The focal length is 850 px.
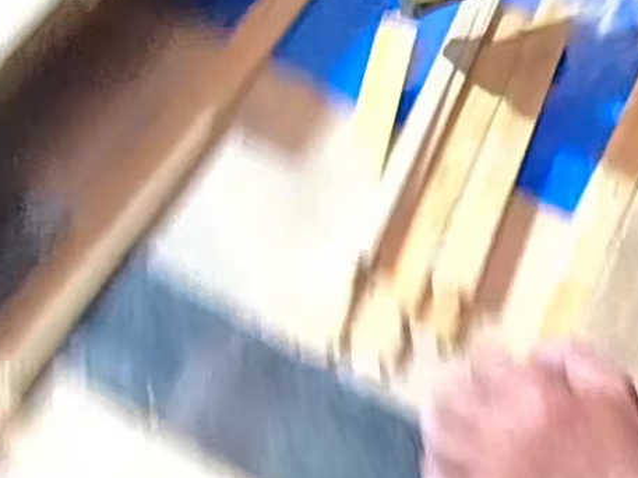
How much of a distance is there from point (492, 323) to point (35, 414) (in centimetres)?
27.6

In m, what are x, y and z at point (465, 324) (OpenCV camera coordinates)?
(0.092, 0.054, 0.540)

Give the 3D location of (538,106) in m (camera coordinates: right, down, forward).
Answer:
(0.157, -0.094, 0.596)

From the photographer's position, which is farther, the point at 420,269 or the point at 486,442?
the point at 420,269

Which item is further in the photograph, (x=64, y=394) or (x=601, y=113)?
(x=601, y=113)

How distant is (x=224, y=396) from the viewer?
52.5 centimetres

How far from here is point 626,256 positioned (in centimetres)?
55.9

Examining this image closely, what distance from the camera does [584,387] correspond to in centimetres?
48.6

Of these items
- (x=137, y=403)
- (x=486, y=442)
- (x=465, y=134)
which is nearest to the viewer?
(x=486, y=442)

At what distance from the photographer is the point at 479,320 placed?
541 mm

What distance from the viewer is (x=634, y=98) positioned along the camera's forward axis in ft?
1.985

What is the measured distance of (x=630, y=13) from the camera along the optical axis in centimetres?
64.5

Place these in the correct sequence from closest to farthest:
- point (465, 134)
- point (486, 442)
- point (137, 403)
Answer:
1. point (486, 442)
2. point (137, 403)
3. point (465, 134)

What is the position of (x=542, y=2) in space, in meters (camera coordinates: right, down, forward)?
(0.169, -0.178, 0.623)

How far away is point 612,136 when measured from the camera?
60.3 cm

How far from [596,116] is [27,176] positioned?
0.401m

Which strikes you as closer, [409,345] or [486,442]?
[486,442]

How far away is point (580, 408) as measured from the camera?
465 millimetres

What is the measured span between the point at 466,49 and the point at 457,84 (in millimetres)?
30

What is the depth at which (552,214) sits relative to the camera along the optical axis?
0.577m

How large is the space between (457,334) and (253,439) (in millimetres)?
139

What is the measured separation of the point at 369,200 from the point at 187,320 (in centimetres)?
14.1

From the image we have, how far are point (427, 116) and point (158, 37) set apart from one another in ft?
0.664
